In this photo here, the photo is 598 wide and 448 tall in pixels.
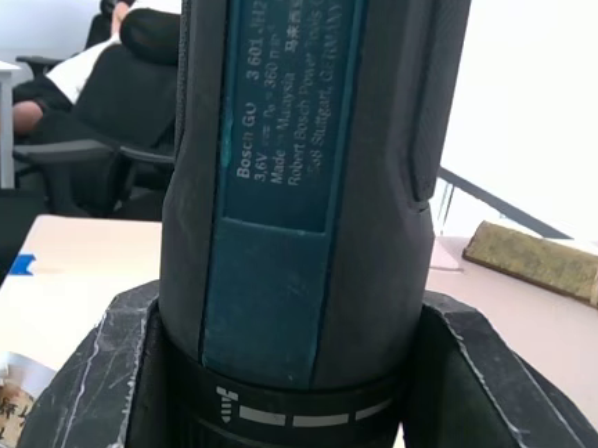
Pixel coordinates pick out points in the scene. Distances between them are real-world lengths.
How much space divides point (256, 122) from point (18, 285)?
44.3cm

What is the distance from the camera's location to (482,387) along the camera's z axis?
63 millimetres

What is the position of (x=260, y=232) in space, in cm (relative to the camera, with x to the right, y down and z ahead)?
(-0.4, 0.1, 6.3)

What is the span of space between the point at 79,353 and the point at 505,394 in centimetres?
5.0

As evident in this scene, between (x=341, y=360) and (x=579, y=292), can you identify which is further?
(x=579, y=292)

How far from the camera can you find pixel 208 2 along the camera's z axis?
0.197ft

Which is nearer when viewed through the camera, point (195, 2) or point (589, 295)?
point (195, 2)

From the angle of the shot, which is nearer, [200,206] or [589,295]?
[200,206]

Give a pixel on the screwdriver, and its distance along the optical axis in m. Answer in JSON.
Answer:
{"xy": [310, 185], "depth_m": 0.061}

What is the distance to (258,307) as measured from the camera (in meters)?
0.065

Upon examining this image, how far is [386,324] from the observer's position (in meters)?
0.069

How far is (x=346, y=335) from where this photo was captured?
2.61 inches

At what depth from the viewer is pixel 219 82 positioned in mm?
60

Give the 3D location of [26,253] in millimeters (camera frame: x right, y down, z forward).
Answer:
(-256, 28, 489)

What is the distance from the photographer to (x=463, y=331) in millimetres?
72

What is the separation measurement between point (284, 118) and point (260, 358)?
0.095 feet

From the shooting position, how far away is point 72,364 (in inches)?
2.47

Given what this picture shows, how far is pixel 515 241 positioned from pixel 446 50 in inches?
24.83
